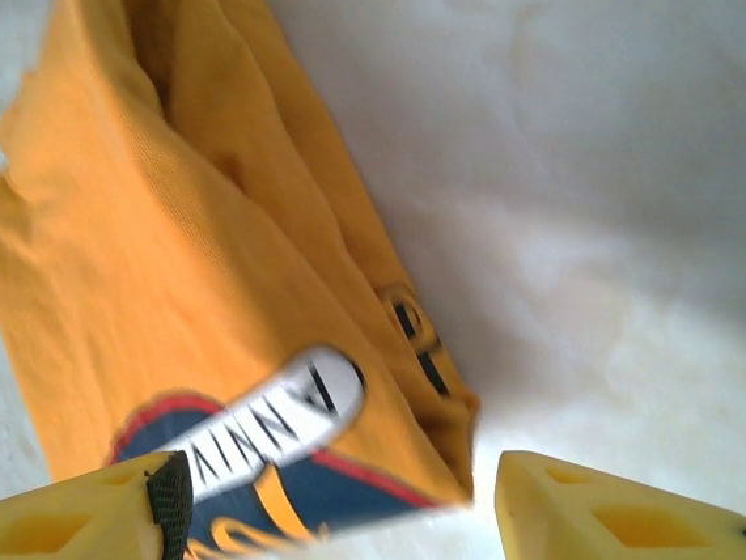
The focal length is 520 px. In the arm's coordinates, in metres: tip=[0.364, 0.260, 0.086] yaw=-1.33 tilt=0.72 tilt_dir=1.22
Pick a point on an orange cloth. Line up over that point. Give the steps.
Orange cloth: at (200, 287)
Spot straight below the gripper: (423, 425)
Offset right in the image ~ -0.045 m
Offset up in the image ~ 0.033 m
Image right, in the arm's axes = (cos(yaw), sin(yaw)) = (cos(-1.33), sin(-1.33)) = (0.238, -0.971)
Image up, in the arm's axes = (-sin(yaw), cos(yaw)) = (0.971, 0.238)
Move = offset right * image right + offset up * image up = -0.045 * (0.238, -0.971) + 0.033 * (0.971, 0.238) = (0.021, 0.052) m
Goal = tip + move = (0.364, 0.260) + (0.021, 0.052) = (0.385, 0.312) m
Length of the move = sqrt(0.021**2 + 0.052**2) = 0.056 m
Lined up to begin with (within 0.02 m)? 0.056 >= 0.02, so no
